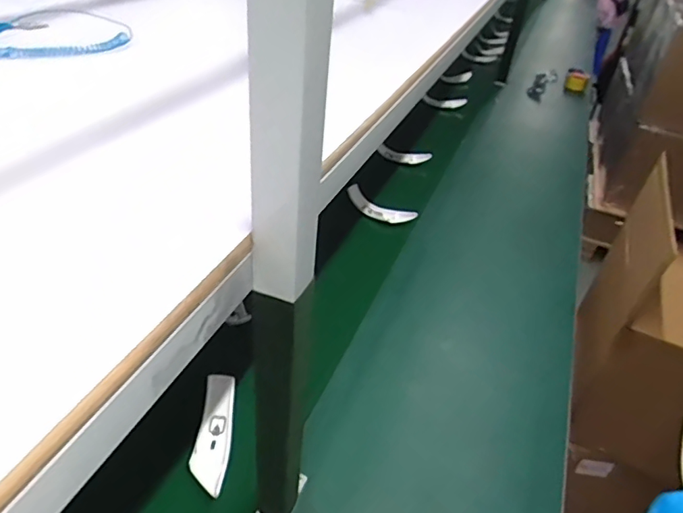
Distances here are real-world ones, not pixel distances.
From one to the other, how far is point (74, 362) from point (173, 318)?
0.128m

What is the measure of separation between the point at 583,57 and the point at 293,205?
1.981 m

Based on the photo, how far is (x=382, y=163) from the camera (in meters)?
1.523

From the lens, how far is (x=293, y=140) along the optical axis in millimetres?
344

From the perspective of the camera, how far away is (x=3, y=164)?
19.21 inches

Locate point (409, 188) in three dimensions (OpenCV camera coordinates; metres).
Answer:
(0.208, -0.208, 1.583)

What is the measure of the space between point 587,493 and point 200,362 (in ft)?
3.555

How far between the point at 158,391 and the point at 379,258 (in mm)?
970

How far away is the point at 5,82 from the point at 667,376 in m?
1.362

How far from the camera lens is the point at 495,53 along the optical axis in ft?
7.729

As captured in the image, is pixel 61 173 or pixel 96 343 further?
pixel 61 173

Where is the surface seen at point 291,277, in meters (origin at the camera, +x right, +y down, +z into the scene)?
(-0.041, 0.017, 0.423)

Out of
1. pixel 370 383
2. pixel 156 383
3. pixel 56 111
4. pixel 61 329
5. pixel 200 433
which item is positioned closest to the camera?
pixel 156 383

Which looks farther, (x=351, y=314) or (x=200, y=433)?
(x=351, y=314)

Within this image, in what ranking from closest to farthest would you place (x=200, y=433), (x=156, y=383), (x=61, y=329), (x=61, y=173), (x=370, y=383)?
1. (x=156, y=383)
2. (x=61, y=329)
3. (x=61, y=173)
4. (x=200, y=433)
5. (x=370, y=383)

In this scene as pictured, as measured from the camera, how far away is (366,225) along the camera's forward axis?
1.312 meters

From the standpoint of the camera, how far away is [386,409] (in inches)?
40.52

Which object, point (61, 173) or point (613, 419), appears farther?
point (613, 419)

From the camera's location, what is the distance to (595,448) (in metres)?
1.320

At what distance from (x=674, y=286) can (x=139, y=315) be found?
1254 mm

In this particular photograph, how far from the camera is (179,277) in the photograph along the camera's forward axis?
423 mm

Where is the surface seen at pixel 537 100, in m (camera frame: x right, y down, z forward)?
(0.750, -0.595, 1.975)

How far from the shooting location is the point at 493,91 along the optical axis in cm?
191.6
